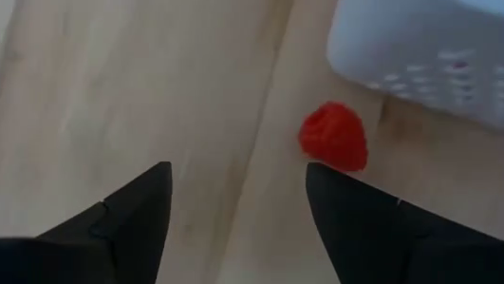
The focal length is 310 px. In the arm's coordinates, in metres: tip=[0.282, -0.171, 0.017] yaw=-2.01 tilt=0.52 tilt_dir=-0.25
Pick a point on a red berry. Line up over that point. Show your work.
Red berry: at (334, 137)
Spot straight below the gripper: (241, 178)
Error right in the image ≈ 0.036 m
Error up in the image ≈ 0.015 m
Image right, in the arm's axes = (cos(yaw), sin(yaw)) = (cos(-2.01), sin(-2.01)) = (-0.425, -0.905)
Image up, in the arm's axes = (-sin(yaw), cos(yaw)) = (0.905, -0.425)
Move = error right · image right + error up · image up = 0.036 · (-0.425, -0.905) + 0.015 · (0.905, -0.425) = (-0.002, -0.039) m
New position = tip + move = (0.282, -0.171) + (-0.002, -0.039) = (0.280, -0.210) m
Length of the move = √((-0.002)² + (-0.039)²) = 0.039 m
Lined up before moving (within 0.02 m)? 0.039 ≥ 0.02, so no
